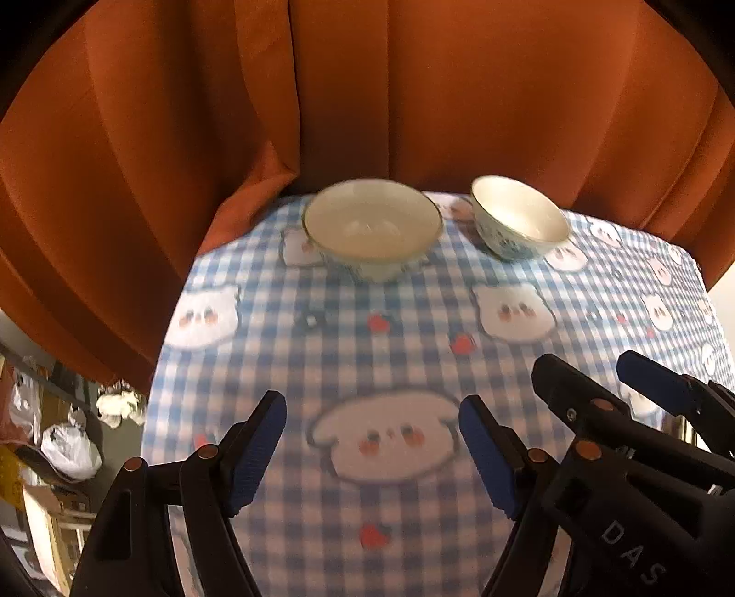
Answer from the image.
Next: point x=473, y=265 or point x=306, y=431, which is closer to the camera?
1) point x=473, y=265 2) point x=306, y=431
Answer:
2
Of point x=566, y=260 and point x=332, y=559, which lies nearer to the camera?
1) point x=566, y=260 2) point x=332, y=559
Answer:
2
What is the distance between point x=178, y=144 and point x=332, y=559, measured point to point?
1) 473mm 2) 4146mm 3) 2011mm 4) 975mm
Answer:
1
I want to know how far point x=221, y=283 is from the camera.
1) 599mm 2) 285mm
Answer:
2
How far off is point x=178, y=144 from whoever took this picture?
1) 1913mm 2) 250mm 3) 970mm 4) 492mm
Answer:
2
